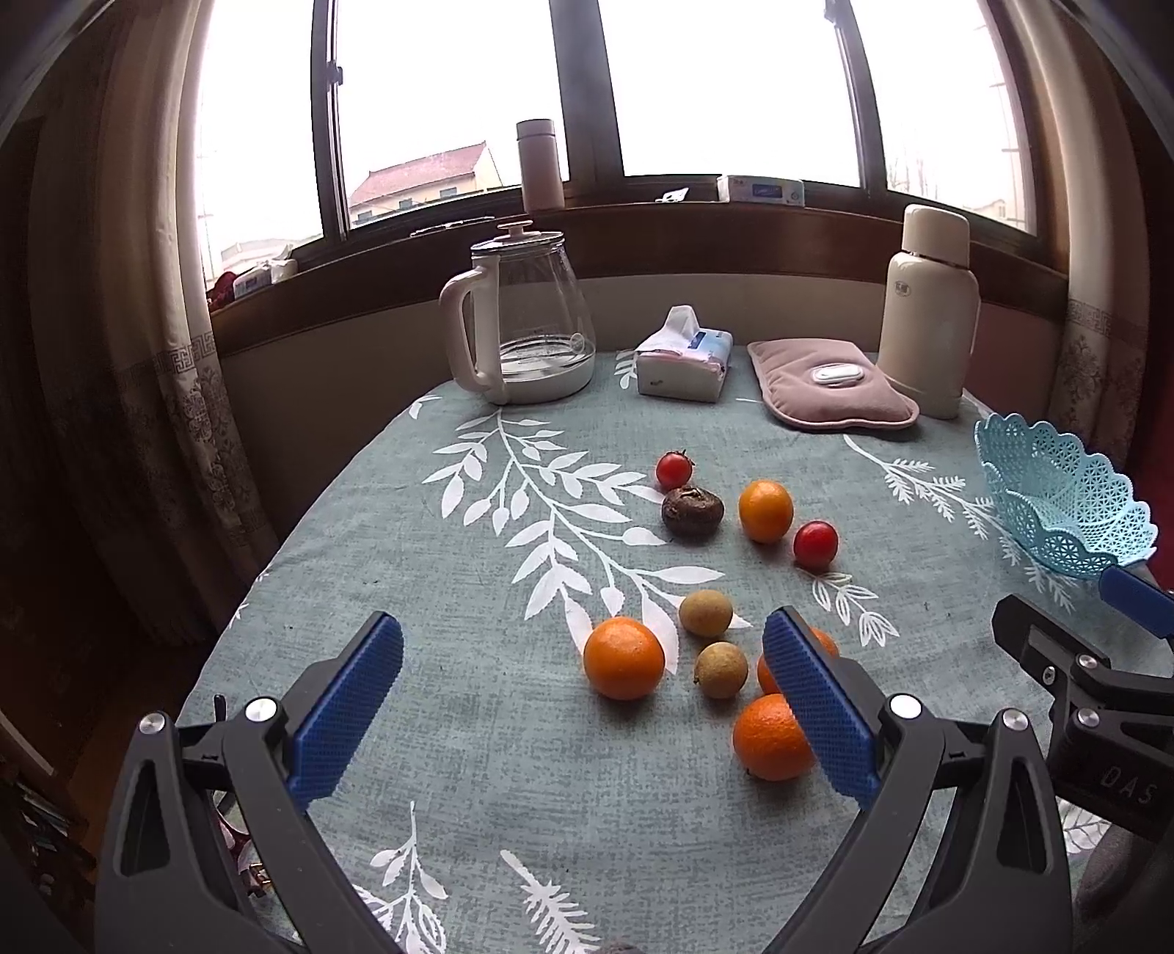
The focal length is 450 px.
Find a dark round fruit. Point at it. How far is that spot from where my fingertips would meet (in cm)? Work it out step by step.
Where the fingertips would meet: pixel (581, 602), depth: about 13.1 cm
Dark round fruit: pixel (690, 511), depth: about 29.0 cm
Forward = object depth - fingertip depth = 29.0 - 13.1 = 15.9 cm
Right of the fingertips: about 7.1 cm
Down from the fingertips: about -1.7 cm
Total distance = sqrt(forward^2 + right^2 + down^2) = sqrt(15.9^2 + 7.1^2 + (-1.7)^2) = 17.5 cm
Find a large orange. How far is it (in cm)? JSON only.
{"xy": [621, 654], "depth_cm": 18.9}
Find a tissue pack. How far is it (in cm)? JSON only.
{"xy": [682, 359], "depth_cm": 46.1}
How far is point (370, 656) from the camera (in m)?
0.093
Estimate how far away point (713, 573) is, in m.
0.266
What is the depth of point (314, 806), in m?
0.143
